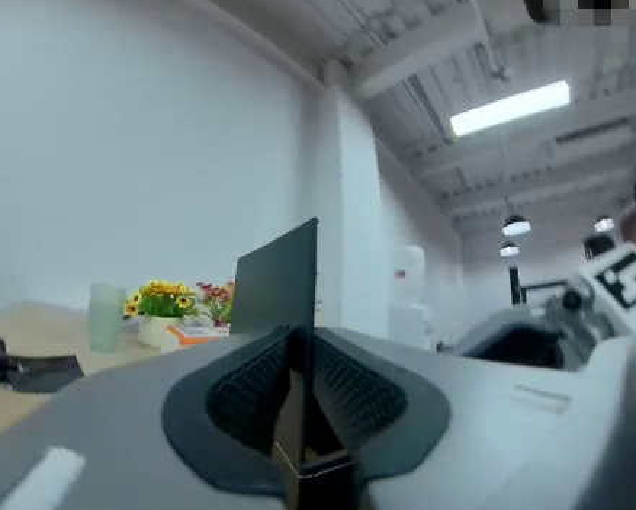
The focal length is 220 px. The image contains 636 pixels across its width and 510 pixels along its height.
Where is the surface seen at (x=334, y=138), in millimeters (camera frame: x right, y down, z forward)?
(130, -831, 1432)

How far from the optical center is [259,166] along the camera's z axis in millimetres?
1163

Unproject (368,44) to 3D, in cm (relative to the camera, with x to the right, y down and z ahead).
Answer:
(49.8, -188.2, 143.6)

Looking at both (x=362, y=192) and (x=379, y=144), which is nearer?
(x=362, y=192)

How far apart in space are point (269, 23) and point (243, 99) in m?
0.873

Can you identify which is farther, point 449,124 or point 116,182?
point 449,124

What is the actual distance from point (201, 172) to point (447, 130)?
9.957 feet

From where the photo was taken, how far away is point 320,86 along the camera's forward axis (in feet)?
5.064

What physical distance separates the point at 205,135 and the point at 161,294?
33.35 inches

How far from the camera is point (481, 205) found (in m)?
3.626

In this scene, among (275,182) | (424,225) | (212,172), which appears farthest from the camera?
(424,225)

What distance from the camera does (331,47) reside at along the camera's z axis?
1482 millimetres

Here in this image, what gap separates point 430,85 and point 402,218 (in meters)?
1.569

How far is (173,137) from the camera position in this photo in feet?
2.601

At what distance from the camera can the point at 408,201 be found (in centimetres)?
281.1

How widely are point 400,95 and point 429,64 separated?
0.666 meters

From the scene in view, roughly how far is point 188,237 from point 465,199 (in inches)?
181.56

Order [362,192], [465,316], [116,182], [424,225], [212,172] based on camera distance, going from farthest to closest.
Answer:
[465,316]
[424,225]
[362,192]
[212,172]
[116,182]

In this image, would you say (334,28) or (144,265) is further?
(334,28)

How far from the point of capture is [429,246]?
3236mm

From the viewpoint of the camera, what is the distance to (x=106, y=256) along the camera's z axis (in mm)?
618

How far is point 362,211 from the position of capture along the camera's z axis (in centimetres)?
149.0

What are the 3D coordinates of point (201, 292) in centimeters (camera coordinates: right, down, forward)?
(-32.6, 11.3, 56.7)
